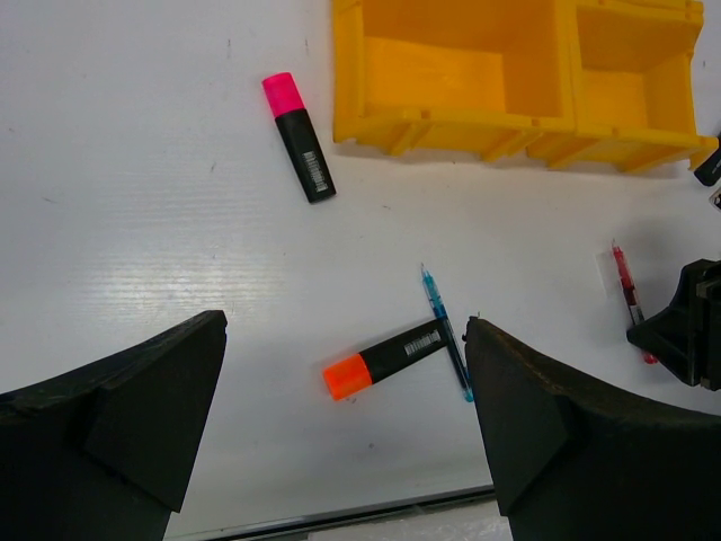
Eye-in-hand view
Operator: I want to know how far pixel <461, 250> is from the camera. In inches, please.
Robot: 15.3 inches.
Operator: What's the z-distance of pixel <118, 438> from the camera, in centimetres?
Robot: 8.6 centimetres.
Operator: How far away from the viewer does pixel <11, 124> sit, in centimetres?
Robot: 31.6 centimetres.
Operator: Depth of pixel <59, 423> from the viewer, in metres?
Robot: 0.069 metres.
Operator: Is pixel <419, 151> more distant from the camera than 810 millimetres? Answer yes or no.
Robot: No.
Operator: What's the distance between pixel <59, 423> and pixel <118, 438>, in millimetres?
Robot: 19 millimetres.
